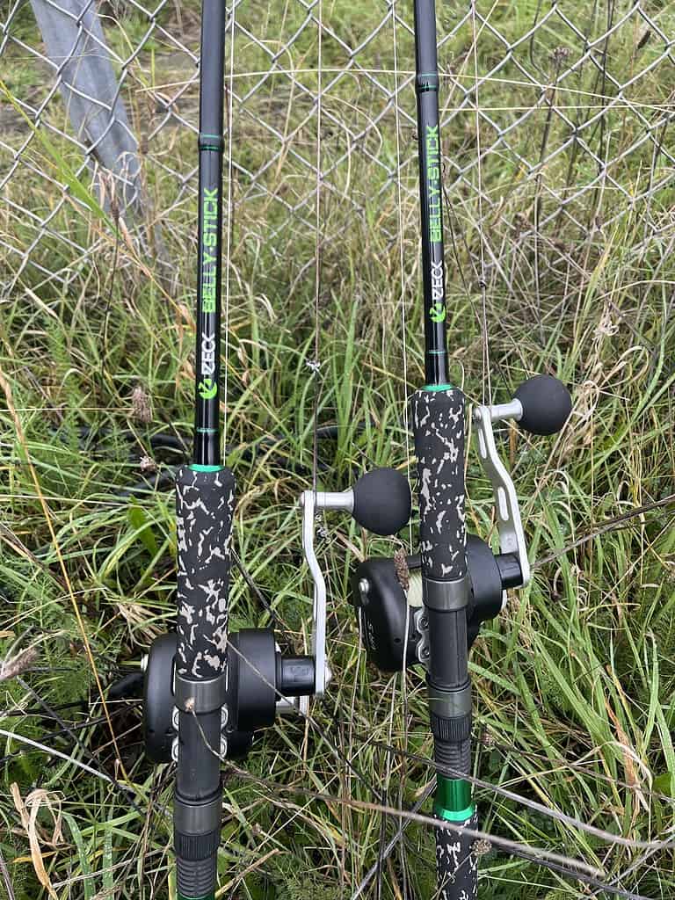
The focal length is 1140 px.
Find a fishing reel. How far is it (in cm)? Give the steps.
Position in the image: (484, 567)
Opposite edges: (379, 667), (562, 386)
Span in pixels = sqrt((562 - 379)^2 + (667 - 386)^2) = 335 px
Actual span ≈ 19.8 cm
Depth = focal length * actual span / span in pixels = 1140 * 19.8 / 335 = 67.4 cm
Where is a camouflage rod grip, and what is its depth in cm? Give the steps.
Position in the image: (202, 568)
Opposite edges: (200, 678), (206, 471)
Span in pixels = sqrt((206 - 200)^2 + (678 - 471)^2) = 207 px
Actual span ≈ 11.1 cm
Depth = focal length * actual span / span in pixels = 1140 * 11.1 / 207 = 61.1 cm
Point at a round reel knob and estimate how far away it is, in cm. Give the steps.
Position in the image: (381, 501)
Opposite edges: (382, 468), (382, 535)
Span in pixels = 535 - 468 = 67 px
Actual span ≈ 3.8 cm
Depth = focal length * actual span / span in pixels = 1140 * 3.8 / 67 = 64.7 cm
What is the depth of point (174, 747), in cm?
62.3
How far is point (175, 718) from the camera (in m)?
0.622
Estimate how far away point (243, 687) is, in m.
0.630
